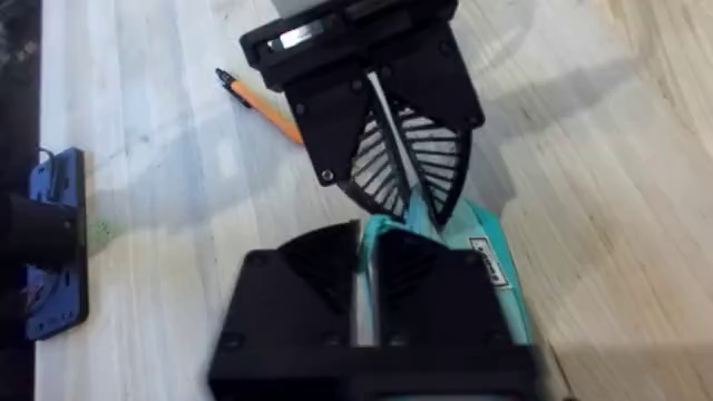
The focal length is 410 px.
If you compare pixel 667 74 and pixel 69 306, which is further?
pixel 69 306

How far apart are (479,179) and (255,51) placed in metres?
0.189

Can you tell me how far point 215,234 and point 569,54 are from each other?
32.7 centimetres

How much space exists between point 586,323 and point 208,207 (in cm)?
31.6

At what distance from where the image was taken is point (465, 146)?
196 millimetres

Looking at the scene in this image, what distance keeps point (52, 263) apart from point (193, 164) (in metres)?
0.173

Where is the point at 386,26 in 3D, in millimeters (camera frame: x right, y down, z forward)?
(11, -73, 177)

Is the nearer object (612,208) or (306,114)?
(306,114)

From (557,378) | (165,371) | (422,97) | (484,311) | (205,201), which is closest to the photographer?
(484,311)

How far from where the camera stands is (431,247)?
0.514ft

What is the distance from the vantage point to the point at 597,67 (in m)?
0.298

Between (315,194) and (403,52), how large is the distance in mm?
179

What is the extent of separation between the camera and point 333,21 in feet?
0.574

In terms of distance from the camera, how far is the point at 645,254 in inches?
9.93

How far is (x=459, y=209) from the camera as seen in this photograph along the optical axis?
0.250 metres

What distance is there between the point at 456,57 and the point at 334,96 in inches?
2.32

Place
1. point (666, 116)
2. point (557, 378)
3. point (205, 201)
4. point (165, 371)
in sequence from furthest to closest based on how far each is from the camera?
1. point (205, 201)
2. point (165, 371)
3. point (666, 116)
4. point (557, 378)

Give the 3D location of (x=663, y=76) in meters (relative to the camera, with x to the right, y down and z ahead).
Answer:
(0.208, -0.081, 0.281)

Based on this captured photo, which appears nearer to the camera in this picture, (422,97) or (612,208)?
(422,97)

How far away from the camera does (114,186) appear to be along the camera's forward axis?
0.432 metres

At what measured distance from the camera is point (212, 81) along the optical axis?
0.429 metres

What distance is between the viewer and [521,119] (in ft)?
0.999

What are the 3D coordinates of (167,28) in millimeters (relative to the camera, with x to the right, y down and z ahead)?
(-230, -197, 483)
